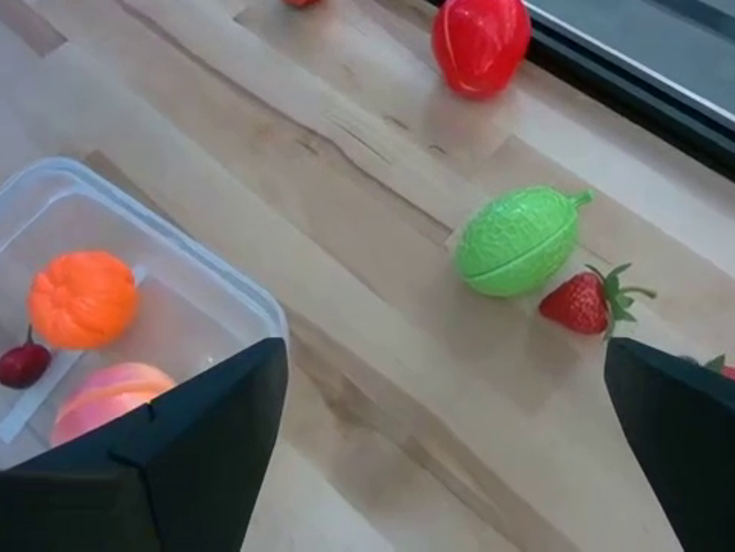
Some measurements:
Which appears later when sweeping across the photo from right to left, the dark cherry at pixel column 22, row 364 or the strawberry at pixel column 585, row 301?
The dark cherry.
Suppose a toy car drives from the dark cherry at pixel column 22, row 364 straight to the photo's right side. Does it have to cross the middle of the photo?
Yes.
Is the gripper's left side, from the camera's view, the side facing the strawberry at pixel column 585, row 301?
No.
